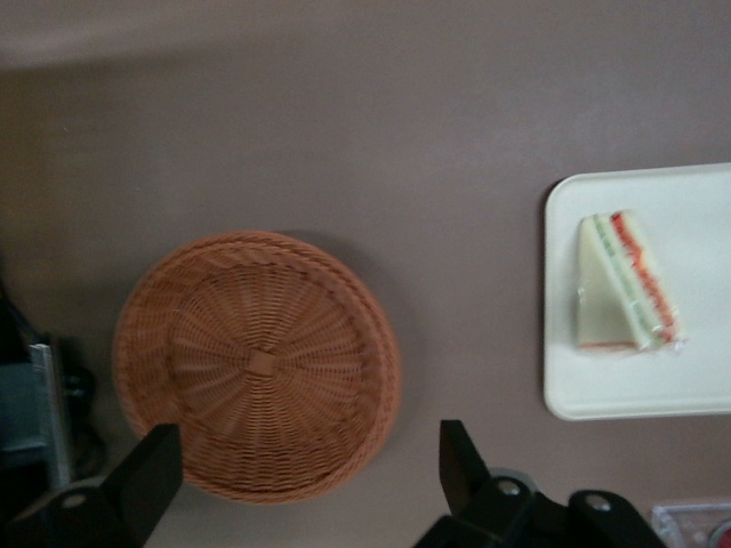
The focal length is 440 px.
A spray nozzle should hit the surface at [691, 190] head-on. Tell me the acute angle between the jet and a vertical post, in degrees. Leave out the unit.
1

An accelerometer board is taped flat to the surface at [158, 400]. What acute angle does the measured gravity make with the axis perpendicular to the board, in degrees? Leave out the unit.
58

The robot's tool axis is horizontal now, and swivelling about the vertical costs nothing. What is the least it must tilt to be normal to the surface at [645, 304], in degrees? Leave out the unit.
80

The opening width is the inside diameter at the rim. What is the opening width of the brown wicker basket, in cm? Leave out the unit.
27

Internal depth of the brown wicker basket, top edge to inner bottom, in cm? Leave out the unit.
5

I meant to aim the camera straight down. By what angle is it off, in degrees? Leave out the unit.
11

